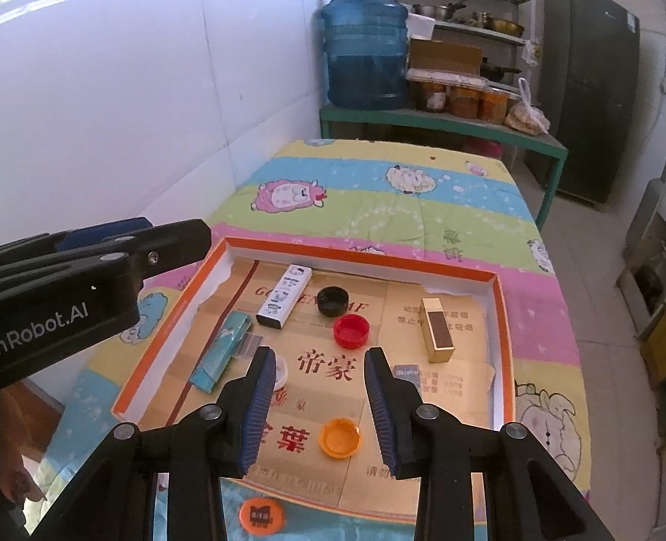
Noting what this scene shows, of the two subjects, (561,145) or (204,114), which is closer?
(204,114)

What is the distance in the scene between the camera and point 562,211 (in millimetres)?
1385

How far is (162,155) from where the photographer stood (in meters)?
0.319

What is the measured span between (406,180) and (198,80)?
0.371m

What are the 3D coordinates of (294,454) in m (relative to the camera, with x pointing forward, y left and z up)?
(0.186, 0.027, -0.134)

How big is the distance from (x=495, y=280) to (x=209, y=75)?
47.6 centimetres

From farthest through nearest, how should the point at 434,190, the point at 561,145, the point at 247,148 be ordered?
the point at 561,145 → the point at 247,148 → the point at 434,190

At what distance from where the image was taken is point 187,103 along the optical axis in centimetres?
33.3

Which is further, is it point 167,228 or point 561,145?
point 561,145

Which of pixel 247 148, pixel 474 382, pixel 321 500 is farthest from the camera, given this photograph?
pixel 247 148

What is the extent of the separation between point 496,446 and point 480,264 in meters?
0.296

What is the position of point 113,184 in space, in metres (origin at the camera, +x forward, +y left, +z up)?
(0.255, 0.242, 0.098)

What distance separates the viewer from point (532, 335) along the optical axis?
249mm

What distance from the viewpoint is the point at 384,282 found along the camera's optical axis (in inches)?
12.06

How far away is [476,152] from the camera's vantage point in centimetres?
127.6

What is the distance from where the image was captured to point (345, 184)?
1.556ft

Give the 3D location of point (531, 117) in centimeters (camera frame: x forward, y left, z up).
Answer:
(68.1, -61.8, 47.6)

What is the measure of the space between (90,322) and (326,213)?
37.5 cm

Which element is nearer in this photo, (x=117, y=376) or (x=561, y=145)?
(x=117, y=376)

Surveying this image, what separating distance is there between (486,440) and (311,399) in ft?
0.556

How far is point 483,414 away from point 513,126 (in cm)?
90.5

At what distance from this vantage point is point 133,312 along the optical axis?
0.204ft

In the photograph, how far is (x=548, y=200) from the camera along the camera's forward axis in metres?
0.794
